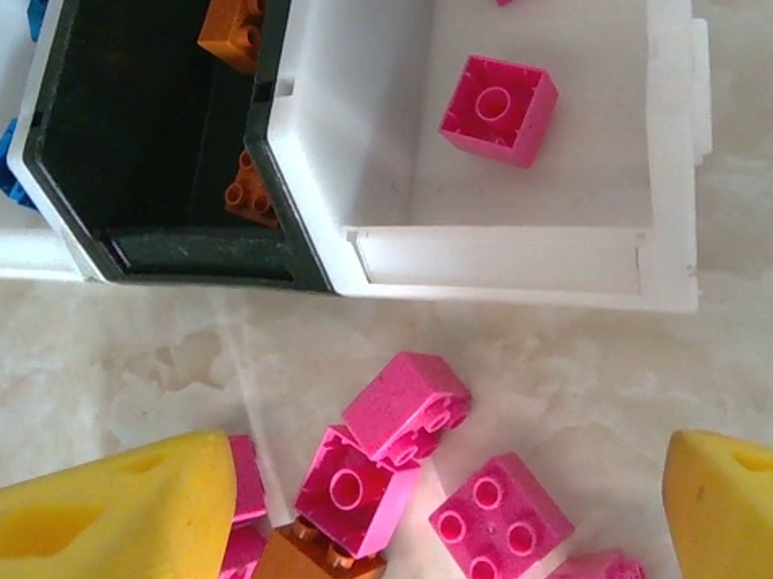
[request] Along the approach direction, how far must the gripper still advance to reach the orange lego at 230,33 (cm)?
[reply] Roughly 22.0 centimetres
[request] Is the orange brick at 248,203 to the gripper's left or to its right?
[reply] Left
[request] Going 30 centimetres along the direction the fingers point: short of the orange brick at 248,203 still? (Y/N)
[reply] N
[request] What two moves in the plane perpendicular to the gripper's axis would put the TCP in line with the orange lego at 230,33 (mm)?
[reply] 94 millimetres to the left, 26 millimetres up
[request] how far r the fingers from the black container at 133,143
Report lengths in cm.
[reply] Roughly 24.2 centimetres
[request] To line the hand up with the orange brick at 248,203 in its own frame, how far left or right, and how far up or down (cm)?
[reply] 8.2 centimetres to the left, 3.6 centimetres down
